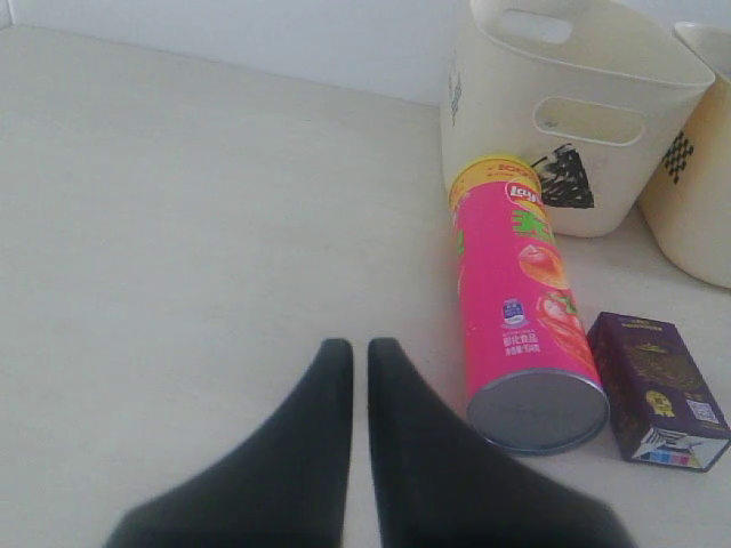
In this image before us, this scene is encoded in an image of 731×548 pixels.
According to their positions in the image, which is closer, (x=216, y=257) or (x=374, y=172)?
(x=216, y=257)

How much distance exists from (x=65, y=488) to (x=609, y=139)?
0.440m

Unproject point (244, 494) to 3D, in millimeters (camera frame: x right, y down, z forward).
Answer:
(-12, 26, 59)

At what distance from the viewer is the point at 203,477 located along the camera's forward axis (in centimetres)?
6.5

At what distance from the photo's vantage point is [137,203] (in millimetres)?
421

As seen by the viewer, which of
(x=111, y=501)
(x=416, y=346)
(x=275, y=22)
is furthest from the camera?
(x=275, y=22)

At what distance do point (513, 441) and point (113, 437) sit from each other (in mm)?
203

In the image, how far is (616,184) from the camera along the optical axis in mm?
435

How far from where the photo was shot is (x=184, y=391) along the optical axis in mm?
301

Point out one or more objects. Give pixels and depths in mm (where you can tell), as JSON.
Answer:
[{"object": "triangle bin", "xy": [572, 104]}, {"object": "square bin", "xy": [699, 207], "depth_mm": 448}, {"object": "purple carton", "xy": [660, 389], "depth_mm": 301}, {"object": "pink tube", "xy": [521, 309], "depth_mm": 296}]

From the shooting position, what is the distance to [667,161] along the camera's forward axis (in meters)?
0.495

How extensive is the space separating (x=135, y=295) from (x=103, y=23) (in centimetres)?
43.8

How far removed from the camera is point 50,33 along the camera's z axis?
64.0 centimetres

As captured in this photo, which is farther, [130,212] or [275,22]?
[275,22]

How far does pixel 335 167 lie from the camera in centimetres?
51.0

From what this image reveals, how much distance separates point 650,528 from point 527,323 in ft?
0.386

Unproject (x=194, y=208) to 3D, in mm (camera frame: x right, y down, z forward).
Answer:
(-128, -31, 428)

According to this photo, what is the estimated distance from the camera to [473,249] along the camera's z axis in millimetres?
352
